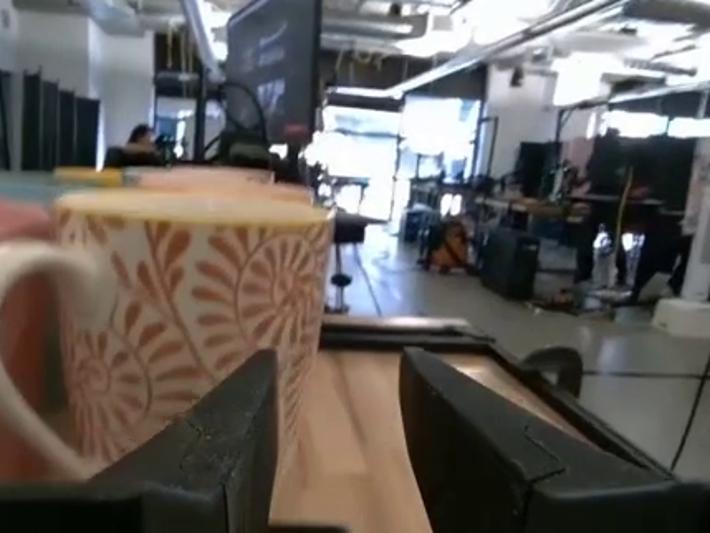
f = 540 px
Operator: In this picture, how far from the camera is the leaf-patterned mug at pixel (209, 321)? (in cm) Just the number.
Robot: 13
